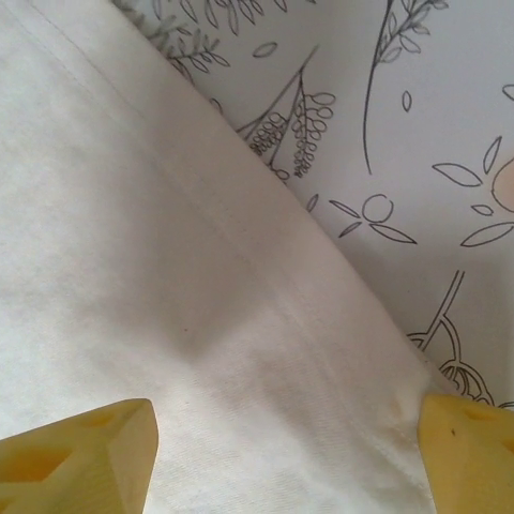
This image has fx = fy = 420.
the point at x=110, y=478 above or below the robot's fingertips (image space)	below
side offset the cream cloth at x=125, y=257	left: 0.04 meters
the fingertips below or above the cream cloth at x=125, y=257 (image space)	below
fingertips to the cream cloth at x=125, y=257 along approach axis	0.03 meters
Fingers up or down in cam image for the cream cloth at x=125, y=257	up
